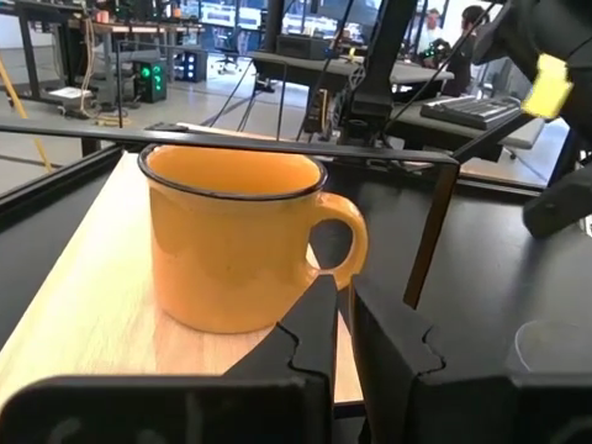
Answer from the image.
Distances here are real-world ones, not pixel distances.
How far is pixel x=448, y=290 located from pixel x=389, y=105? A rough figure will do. 365 mm
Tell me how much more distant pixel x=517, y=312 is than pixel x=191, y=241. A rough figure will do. 160 mm
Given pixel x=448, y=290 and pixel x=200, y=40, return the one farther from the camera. Pixel x=200, y=40
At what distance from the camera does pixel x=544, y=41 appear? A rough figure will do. 234 mm
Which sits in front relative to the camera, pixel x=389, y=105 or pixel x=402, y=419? Pixel x=402, y=419
